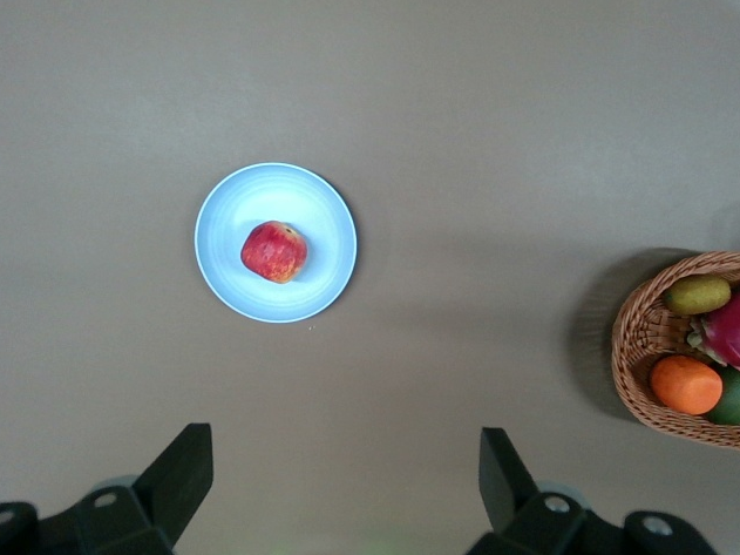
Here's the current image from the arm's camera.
Is the spot at (282, 529) more remote from the camera than the spot at (0, 178)? -> Yep
Could you estimate how far the spot at (372, 198) is from the camera? (in centimetres) Roughly is fine. -> 58 centimetres
From the camera, how far is the spot at (5, 261)? (in centimetres) Roughly is fine. -> 59 centimetres
depth of the spot at (46, 220)
(in centimetres) Roughly is fine. -> 58 centimetres
how far away is the spot at (501, 61) from the camera in this shot
(in centimetres) Roughly is fine. -> 54 centimetres
